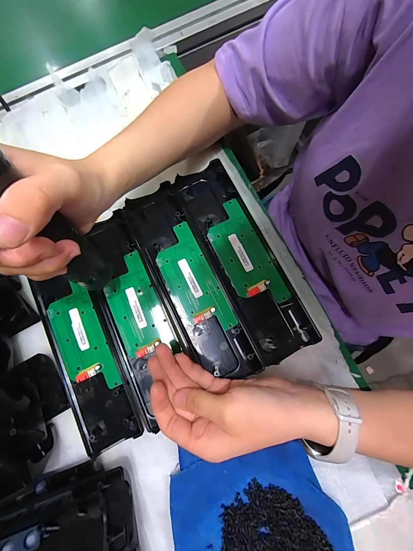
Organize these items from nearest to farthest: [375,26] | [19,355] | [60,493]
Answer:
[375,26] → [60,493] → [19,355]

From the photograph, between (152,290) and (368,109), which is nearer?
(368,109)

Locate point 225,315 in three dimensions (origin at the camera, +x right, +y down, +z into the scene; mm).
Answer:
(22, 46, 299)

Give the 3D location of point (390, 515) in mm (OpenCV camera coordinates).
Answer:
(183, 238, 260)

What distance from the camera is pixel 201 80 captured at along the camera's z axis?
11.08 inches

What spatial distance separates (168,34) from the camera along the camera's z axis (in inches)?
15.47

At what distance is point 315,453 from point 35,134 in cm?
49.1

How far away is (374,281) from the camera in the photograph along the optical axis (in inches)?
10.43

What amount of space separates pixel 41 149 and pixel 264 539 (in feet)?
1.74

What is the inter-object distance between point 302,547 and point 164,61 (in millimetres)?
603

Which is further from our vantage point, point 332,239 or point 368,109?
point 332,239

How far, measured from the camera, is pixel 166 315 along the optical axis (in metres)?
0.30

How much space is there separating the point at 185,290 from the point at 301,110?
0.23 m

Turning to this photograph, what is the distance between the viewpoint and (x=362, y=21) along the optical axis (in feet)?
0.62

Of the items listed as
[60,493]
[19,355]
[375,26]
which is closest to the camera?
[375,26]

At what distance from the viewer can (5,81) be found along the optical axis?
951 millimetres

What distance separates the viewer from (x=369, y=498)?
0.878ft

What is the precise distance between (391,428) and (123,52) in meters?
0.57

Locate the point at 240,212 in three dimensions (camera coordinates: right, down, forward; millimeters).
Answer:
(41, -78, 323)

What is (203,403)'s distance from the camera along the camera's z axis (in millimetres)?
214

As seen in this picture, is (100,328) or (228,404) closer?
(228,404)

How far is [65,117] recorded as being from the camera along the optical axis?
36.4cm

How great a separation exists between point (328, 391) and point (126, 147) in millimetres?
276
